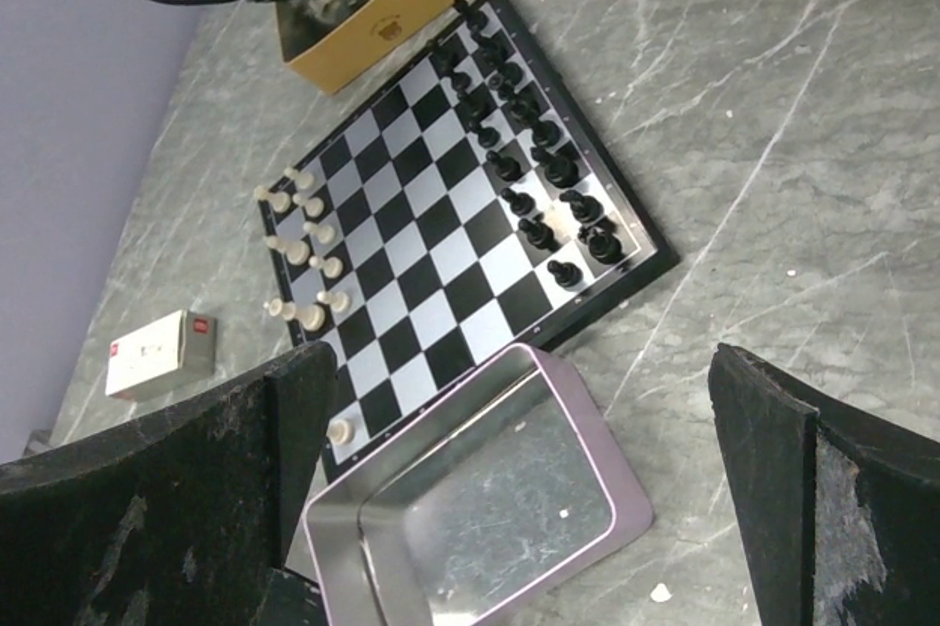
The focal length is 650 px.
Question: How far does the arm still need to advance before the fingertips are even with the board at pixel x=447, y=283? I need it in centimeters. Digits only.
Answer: 20.3

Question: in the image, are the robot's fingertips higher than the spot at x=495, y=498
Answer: yes

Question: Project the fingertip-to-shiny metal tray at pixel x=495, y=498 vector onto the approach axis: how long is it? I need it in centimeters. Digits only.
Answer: 7.2

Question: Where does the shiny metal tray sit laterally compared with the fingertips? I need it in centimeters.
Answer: 2.5 to the left

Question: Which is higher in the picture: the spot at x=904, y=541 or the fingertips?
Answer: the fingertips

